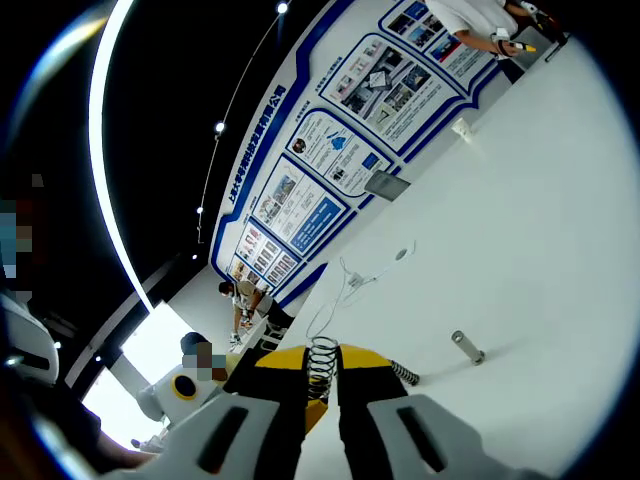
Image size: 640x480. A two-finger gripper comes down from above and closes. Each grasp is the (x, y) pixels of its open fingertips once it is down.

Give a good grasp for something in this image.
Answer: [[464, 328], [474, 372]]

